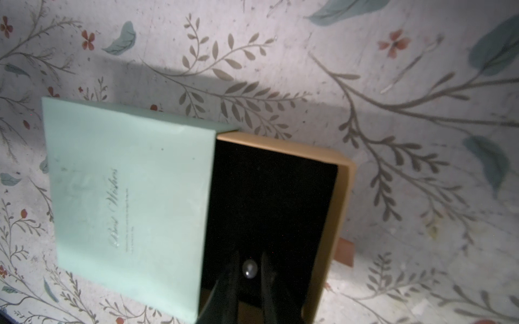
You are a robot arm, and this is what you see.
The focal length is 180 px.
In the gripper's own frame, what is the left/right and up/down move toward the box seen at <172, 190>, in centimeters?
Move 3.7 centimeters left and 3.8 centimeters up.
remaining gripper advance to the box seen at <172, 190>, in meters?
About 0.006 meters along the axis.
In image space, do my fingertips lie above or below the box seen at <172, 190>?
In the photo, the fingertips are below the box seen at <172, 190>.
